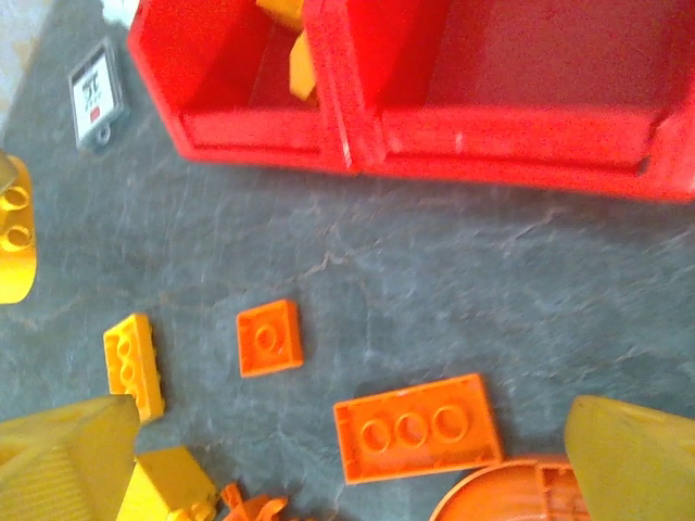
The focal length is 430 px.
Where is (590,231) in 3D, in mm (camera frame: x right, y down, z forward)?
(93, -10, 164)

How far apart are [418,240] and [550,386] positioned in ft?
0.27

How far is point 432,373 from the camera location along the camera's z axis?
0.18 m

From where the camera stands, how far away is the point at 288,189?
0.793ft

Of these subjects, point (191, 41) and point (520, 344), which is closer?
point (520, 344)

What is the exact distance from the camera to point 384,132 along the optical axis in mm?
169

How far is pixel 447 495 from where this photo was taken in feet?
0.51

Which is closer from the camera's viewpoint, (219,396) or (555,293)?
(555,293)

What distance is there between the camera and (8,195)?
0.528 ft

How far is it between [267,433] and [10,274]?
0.13 metres

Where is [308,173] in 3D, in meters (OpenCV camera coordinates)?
(-0.024, -0.047, 0.237)

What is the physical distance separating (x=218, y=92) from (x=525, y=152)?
18.2cm

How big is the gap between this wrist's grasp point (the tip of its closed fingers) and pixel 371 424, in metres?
0.09

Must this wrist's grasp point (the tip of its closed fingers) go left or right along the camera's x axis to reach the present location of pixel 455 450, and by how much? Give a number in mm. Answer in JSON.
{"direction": "right", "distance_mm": 39}

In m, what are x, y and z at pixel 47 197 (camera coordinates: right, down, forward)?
(-0.270, -0.053, 0.373)

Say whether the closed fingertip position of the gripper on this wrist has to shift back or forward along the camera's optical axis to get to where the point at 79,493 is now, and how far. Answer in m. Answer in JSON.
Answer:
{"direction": "back", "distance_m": 0.019}

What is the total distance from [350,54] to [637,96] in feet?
0.37

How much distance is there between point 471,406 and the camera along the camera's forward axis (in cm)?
16.1

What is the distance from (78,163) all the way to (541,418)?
0.39 meters

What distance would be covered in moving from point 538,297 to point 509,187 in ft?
0.16

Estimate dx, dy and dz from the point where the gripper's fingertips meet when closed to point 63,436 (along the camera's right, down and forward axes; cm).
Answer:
(-4.9, -0.5, -2.2)

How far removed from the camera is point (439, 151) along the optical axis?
0.16 metres

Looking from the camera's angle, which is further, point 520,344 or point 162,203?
point 162,203

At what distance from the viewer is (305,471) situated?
0.20 m

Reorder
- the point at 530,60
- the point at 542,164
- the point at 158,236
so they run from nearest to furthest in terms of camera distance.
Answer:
the point at 542,164 → the point at 530,60 → the point at 158,236

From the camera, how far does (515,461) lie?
0.15m

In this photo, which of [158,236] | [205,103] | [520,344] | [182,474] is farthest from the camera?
[158,236]
